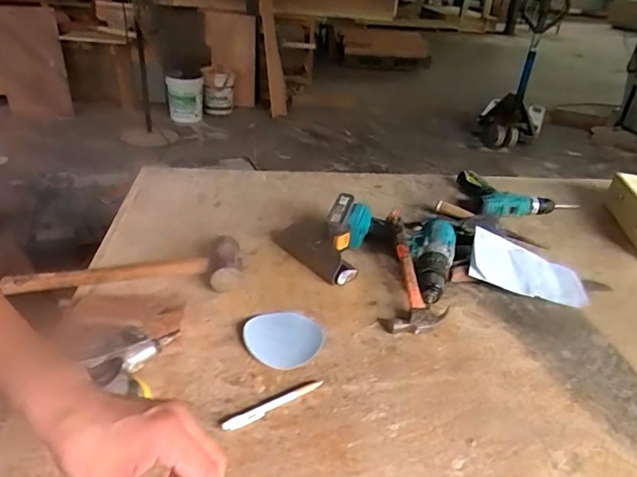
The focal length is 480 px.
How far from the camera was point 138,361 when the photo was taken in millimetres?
572

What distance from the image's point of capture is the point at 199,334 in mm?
720

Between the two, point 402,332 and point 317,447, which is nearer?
point 317,447

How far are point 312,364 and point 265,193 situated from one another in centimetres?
62.3

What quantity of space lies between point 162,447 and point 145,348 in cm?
26.2

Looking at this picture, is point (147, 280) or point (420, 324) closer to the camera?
point (420, 324)

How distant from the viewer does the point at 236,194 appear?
3.744 ft

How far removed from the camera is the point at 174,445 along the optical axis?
334 mm

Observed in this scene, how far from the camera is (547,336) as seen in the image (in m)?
0.76

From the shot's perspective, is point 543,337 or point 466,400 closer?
point 466,400

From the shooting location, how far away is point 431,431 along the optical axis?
23.22 inches

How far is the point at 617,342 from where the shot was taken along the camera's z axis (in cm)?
77.2

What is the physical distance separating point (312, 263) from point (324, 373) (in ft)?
0.86

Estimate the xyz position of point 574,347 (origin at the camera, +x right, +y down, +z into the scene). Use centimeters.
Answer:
(39.7, 17.0, 74.0)

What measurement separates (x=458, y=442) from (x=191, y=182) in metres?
0.90

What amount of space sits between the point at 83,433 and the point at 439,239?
66.9cm

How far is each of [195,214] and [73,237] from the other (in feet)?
4.68

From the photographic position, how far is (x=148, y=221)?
101.9cm

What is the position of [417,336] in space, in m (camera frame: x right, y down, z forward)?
(0.152, 0.150, 0.734)

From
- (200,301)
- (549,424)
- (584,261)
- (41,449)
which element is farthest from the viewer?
(584,261)

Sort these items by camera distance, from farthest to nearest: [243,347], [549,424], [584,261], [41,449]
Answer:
[584,261], [243,347], [549,424], [41,449]

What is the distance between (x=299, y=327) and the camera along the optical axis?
0.73 metres

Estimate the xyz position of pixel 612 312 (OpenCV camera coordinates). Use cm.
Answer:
(51.2, 12.9, 83.3)
